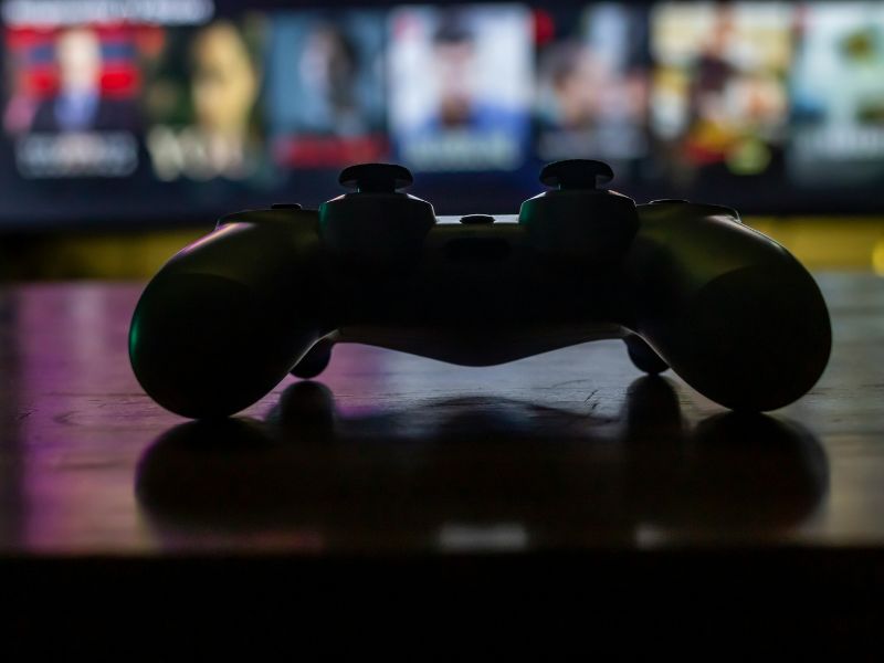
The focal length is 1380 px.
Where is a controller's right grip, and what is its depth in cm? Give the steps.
Location: (748, 336)
Opposite edges: (653, 347), (828, 325)
Apparent span = sqrt((828 - 653)^2 + (347 - 325)^2) = 176 px
True span: about 3.9 cm
Distance = focal length * true span / apparent span = 1380 * 3.9 / 176 = 30.6 cm
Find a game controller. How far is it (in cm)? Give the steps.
Location: (477, 292)
Opposite edges: (140, 303), (814, 286)
Apparent span = sqrt((814 - 140)^2 + (303 - 286)^2) = 674 px
True span: about 15.8 cm
Distance = focal length * true span / apparent span = 1380 * 15.8 / 674 = 32.4 cm
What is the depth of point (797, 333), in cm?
30.6
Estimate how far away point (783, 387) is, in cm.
30.4
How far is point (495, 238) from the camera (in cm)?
32.7
